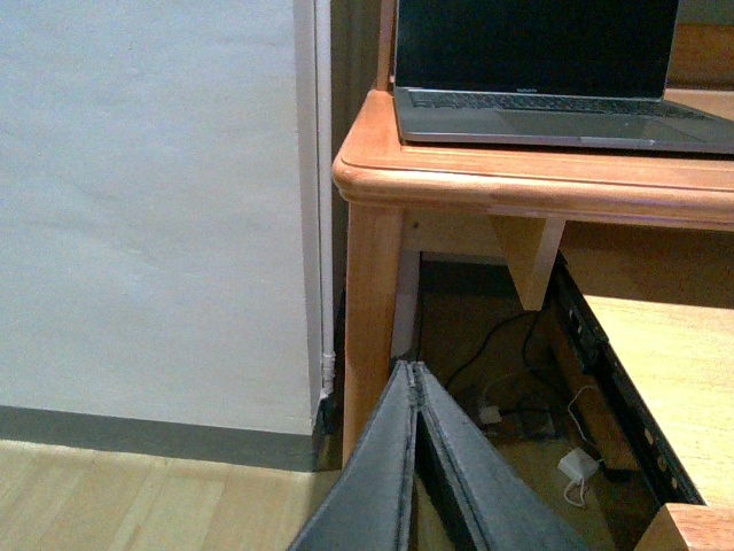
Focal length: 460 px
3D distance between the point at 108,148 and the point at 302,124: 26.1 cm
viewer distance to the point at 451,476: 6.8 cm
distance from the point at 234,279 to the point at 367,330: 39.2 cm
Euclidean the point at 373,218–the point at 598,150: 17.3 cm
depth at the point at 302,124: 59.9 cm
